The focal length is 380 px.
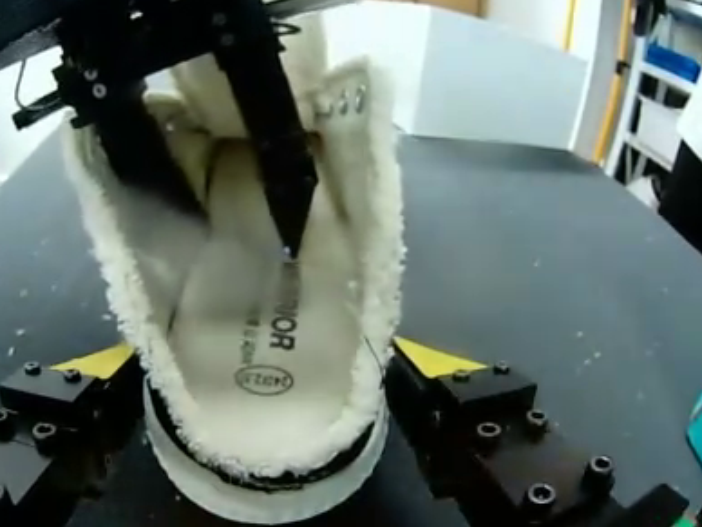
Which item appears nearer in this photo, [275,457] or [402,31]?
[275,457]

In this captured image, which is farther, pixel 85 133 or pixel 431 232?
pixel 431 232

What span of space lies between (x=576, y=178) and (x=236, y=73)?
0.429m

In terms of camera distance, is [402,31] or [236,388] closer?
[236,388]

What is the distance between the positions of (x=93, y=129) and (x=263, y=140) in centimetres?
6.4

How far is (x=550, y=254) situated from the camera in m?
0.246

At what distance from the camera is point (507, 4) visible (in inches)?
54.37

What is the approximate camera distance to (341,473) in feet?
0.295

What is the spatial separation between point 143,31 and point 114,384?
0.338ft

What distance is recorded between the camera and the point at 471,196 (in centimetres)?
29.7

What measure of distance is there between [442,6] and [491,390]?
5.414ft

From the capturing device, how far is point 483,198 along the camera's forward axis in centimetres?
29.9

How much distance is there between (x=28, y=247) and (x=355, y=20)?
0.521m

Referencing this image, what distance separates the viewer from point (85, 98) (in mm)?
94

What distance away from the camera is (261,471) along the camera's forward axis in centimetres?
8.0

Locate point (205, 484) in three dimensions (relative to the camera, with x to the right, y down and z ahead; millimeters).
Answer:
(-33, 58, 81)

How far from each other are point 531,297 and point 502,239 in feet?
0.194

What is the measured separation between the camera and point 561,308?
199 mm

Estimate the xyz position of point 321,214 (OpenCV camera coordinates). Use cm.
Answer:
(-1.3, -2.1, 16.4)

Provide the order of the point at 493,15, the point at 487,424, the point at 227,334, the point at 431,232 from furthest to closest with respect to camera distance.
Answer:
the point at 493,15 → the point at 431,232 → the point at 227,334 → the point at 487,424

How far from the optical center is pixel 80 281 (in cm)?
14.9

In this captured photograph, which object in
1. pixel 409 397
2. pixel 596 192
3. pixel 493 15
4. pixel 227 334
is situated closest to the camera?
pixel 409 397

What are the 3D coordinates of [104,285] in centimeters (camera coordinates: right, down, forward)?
(-11.4, 1.4, 15.2)
